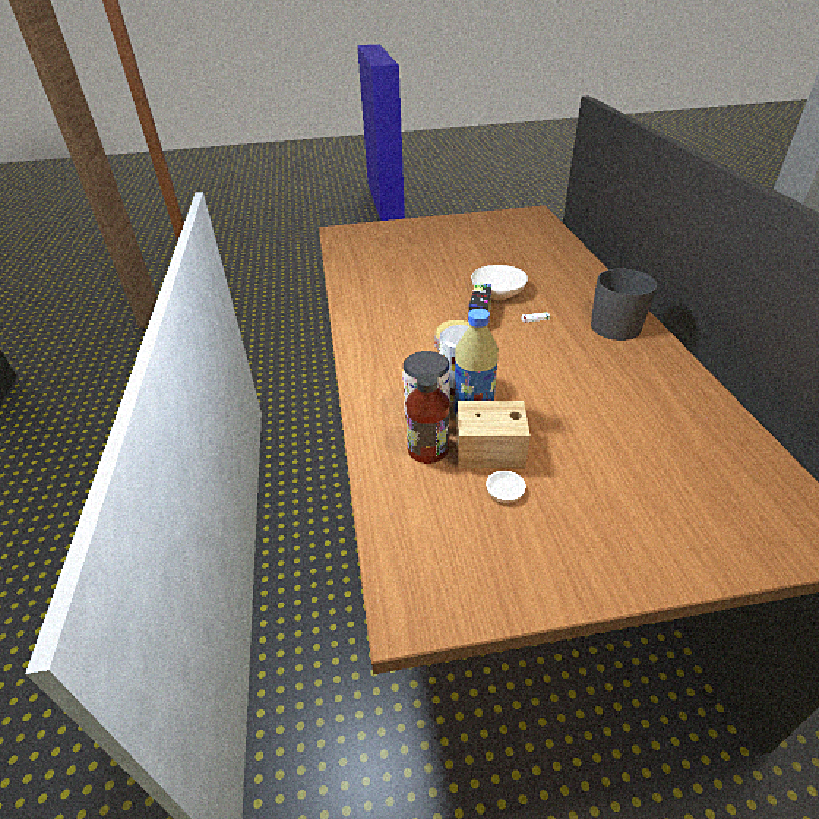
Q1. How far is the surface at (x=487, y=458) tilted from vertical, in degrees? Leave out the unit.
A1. 0

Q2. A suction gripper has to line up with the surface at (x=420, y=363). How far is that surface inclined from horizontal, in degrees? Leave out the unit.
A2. 0

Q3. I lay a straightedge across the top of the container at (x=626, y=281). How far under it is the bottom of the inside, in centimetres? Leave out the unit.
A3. 9.7

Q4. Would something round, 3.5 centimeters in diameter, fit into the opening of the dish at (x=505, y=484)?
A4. yes

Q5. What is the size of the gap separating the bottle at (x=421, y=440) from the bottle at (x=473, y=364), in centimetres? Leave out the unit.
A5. 4.0

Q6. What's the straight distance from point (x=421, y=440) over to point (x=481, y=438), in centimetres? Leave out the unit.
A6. 8.9

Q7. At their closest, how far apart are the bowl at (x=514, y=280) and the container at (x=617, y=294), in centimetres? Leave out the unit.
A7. 15.1

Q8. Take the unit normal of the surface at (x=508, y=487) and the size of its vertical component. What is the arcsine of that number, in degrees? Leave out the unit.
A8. 88

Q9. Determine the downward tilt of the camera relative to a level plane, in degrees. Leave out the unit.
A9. 40

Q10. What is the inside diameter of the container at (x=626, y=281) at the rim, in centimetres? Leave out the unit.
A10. 10.4

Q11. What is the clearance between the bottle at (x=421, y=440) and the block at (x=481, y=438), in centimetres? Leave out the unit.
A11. 1.4

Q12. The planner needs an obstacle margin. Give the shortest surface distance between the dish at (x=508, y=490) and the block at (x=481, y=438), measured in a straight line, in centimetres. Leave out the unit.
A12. 1.7

